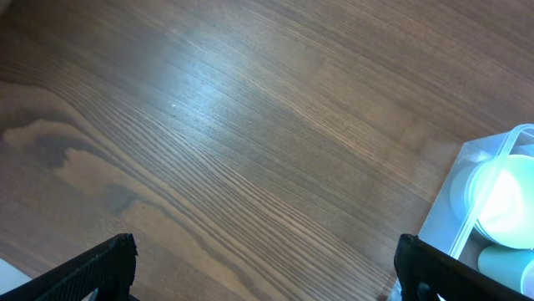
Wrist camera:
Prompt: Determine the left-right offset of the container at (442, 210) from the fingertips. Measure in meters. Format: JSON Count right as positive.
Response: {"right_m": 0.247}

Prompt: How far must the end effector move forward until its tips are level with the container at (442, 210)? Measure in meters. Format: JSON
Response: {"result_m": 0.233}

